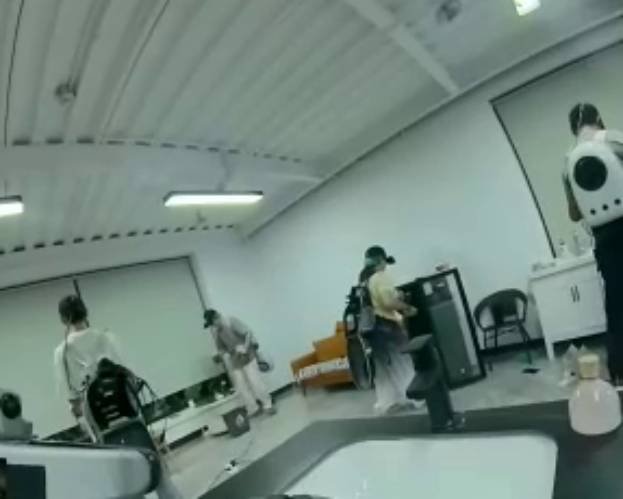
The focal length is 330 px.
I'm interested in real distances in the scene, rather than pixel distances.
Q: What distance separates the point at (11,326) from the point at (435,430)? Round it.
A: About 4.5 m.
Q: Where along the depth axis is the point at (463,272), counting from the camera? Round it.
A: About 3.4 m.
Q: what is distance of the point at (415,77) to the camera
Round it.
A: About 3.1 m.
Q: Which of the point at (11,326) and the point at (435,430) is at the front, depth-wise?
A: The point at (435,430).
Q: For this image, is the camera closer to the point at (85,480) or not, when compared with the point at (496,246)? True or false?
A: True.
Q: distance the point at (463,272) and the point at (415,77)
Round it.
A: About 2.0 m.
